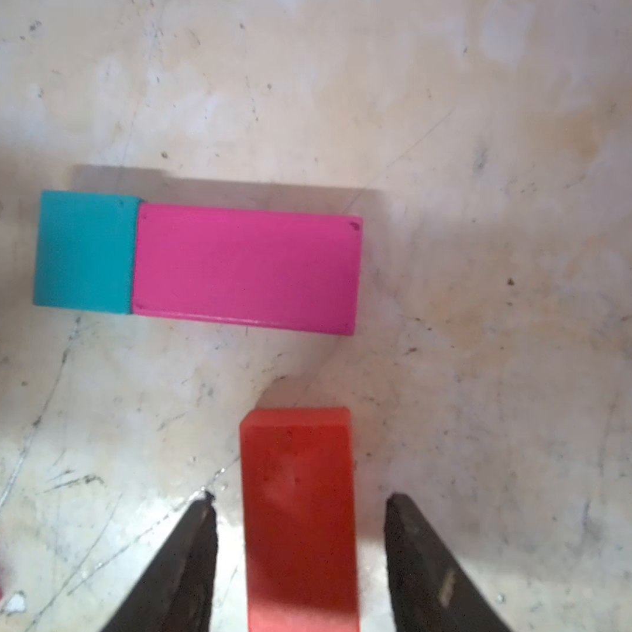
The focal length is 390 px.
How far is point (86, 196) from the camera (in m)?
0.108
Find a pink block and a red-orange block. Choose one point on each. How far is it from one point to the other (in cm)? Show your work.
Pink block: pixel (239, 266), depth: about 10.3 cm
Red-orange block: pixel (298, 474), depth: about 10.2 cm
Offset across the image: about 5.3 cm
Depth offset = 10.3 - 10.2 = 0.1 cm
Total distance = sqrt(offset across the image^2 + depth offset^2) = sqrt(5.3^2 + 0.1^2) = 5.3 cm
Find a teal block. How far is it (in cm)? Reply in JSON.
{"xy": [87, 225], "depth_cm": 10.8}
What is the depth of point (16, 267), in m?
0.126
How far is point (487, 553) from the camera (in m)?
0.111
